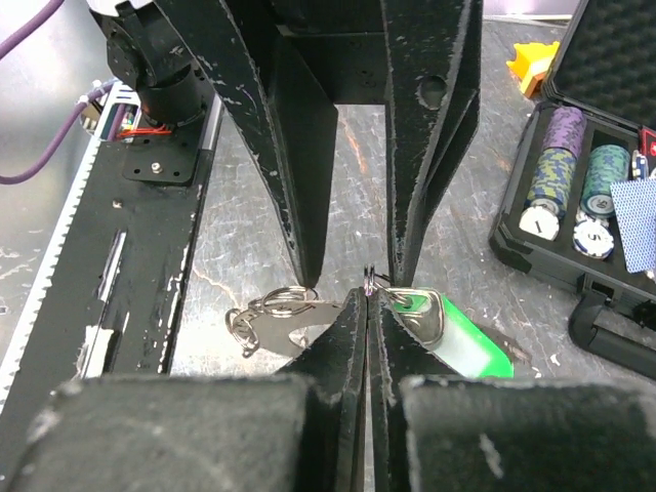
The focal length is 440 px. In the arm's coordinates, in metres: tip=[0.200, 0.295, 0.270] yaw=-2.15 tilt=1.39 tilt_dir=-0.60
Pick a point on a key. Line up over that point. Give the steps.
Key: pixel (437, 322)
Spot straight below the gripper: (334, 412)
Gap right in the picture: about 0.027 m
Gap up in the picture: about -0.003 m
Picture right, in the arm's axes = (cos(yaw), sin(yaw)) = (cos(-2.15), sin(-2.15)) = (-0.547, -0.837)
Picture up, in the arm's axes = (-sin(yaw), cos(yaw)) = (0.837, -0.547)
Move = gap right * picture right + gap up * picture up = 0.027 * (-0.547, -0.837) + (-0.003) * (0.837, -0.547) = (-0.017, -0.021) m
Target = tip + move = (0.200, 0.295) + (-0.017, -0.021) = (0.183, 0.274) m
Length of the move = sqrt((-0.017)^2 + (-0.021)^2) = 0.027 m
Lined up before moving (within 0.02 m)? 0.027 >= 0.02, so no
